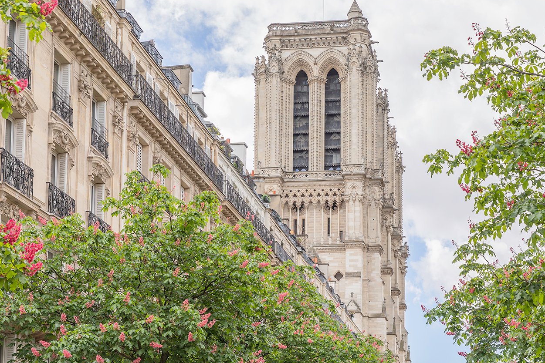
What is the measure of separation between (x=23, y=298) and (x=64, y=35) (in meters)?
12.0

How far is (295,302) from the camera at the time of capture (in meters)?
35.9

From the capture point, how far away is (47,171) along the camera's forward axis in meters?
29.8

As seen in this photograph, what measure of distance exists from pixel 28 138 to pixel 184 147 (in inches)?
633

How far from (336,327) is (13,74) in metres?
17.7

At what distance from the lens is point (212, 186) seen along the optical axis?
4848 cm

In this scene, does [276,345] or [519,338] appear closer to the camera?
[519,338]

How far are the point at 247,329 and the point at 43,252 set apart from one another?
5.75m

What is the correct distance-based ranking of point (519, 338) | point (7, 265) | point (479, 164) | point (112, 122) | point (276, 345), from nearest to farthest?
point (7, 265)
point (479, 164)
point (519, 338)
point (276, 345)
point (112, 122)

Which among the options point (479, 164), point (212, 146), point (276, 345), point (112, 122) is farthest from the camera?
point (212, 146)

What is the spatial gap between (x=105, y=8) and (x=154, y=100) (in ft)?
17.0

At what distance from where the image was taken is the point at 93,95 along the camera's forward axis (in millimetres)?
34775

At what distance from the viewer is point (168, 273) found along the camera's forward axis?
22603mm

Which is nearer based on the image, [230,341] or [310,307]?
[230,341]

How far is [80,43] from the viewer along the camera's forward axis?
32.4m

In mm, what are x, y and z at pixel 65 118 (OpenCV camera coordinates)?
(-6309, -1920, 31357)

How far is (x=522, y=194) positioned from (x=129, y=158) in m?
23.7

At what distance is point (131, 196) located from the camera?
24.7m

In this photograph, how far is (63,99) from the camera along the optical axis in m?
31.6

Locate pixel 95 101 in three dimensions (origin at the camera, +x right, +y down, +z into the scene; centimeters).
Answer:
(-610, -277, 3537)

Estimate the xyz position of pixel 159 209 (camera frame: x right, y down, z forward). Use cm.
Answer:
(-270, 67, 2450)

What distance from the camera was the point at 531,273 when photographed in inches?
634

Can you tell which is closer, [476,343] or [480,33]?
[480,33]
